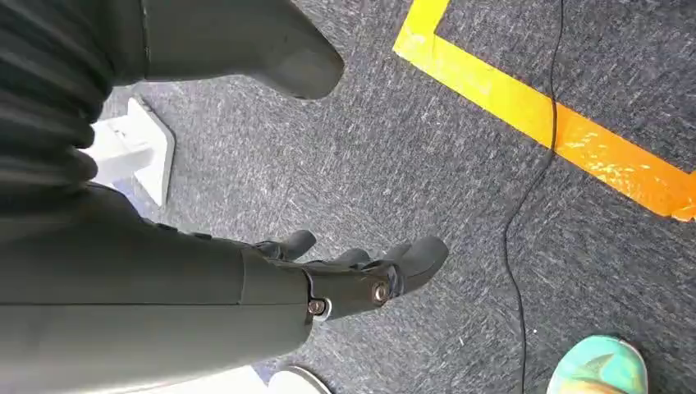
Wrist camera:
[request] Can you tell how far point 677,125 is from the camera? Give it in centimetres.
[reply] 43.5cm.
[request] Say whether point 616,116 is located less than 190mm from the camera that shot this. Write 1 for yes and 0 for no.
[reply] 0
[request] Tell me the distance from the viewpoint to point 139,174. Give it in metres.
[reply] 1.319m.
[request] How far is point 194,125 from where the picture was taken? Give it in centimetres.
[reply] 106.1cm.
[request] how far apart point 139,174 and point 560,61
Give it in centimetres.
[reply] 136.3cm.
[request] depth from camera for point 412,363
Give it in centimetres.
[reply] 79.9cm.
